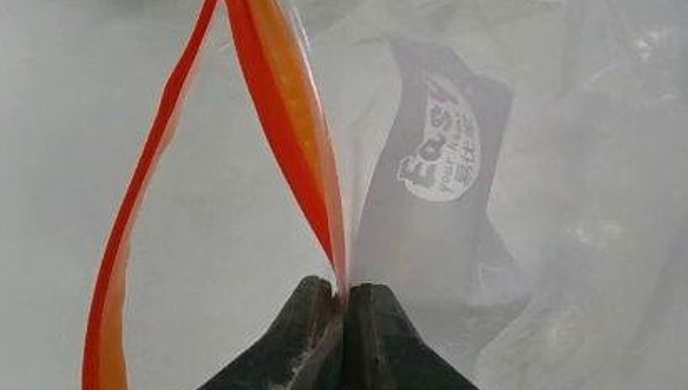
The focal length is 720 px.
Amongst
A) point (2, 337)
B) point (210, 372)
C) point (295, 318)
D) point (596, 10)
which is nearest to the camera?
point (295, 318)

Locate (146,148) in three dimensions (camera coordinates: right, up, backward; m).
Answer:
(-0.132, 0.031, -0.487)

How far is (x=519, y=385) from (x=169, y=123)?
0.277 metres

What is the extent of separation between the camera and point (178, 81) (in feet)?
1.590

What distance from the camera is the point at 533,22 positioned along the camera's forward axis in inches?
15.69

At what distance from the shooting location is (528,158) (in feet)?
1.240

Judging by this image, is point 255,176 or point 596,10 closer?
point 596,10

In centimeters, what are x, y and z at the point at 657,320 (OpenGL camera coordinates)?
(15.9, -6.4, -36.2)

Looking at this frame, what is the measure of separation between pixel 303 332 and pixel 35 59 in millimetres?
490

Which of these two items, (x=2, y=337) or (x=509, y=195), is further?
(x=2, y=337)

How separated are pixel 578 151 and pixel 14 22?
42.1 centimetres

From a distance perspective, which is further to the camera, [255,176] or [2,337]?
[2,337]

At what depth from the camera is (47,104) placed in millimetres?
525

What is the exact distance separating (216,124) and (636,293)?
27.3 centimetres

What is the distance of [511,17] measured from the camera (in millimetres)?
404

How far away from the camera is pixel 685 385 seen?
35.4 cm

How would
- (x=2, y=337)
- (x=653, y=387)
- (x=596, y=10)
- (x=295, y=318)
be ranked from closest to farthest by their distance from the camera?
(x=295, y=318) → (x=653, y=387) → (x=596, y=10) → (x=2, y=337)

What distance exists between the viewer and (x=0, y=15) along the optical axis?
553mm

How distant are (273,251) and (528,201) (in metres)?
0.159

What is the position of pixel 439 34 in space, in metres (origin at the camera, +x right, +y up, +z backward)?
(0.055, 0.092, -0.416)

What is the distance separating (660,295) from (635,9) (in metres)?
0.151

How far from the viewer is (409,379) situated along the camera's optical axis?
9.1 cm

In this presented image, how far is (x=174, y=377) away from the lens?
0.460 metres
